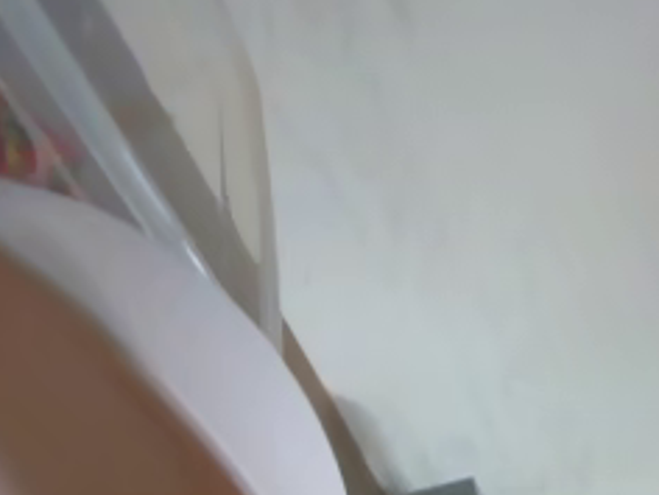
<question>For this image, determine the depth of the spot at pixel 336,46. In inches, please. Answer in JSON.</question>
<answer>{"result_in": 23.5}</answer>
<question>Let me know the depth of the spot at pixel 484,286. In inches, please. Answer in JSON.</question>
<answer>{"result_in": 28.9}</answer>
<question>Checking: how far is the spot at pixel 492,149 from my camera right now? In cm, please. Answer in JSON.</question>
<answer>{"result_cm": 65.6}</answer>
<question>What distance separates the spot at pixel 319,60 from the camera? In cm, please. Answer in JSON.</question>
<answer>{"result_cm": 60.2}</answer>
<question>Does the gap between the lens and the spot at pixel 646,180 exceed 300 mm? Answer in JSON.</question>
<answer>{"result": true}</answer>
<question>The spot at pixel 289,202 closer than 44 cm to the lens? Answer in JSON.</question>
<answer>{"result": false}</answer>
